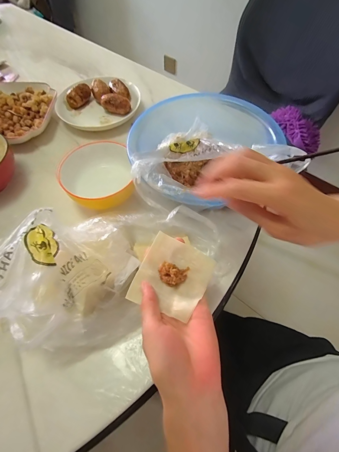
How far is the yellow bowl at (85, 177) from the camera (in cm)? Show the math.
Edge pixels: (56, 175), (131, 175)
Physical span ~ 12.4 cm
Apparent span = 131 - 56 = 75 px
Focal length ~ 260 px
Distance = focal length * physical span / apparent span = 260 * 12.4 / 75 = 43.0 cm
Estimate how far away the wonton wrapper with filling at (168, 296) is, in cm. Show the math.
Edge pixels: (192, 246), (161, 312)
Physical span ~ 8.1 cm
Apparent span = sqrt((192 - 161)**2 + (312 - 246)**2) = 73 px
Distance = focal length * physical span / apparent span = 260 * 8.1 / 73 = 28.8 cm
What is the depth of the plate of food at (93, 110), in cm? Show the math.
Edge pixels: (54, 109), (141, 99)
Physical span ~ 19.4 cm
Apparent span = sqrt((141 - 54)**2 + (109 - 99)**2) = 88 px
Distance = focal length * physical span / apparent span = 260 * 19.4 / 88 = 57.3 cm
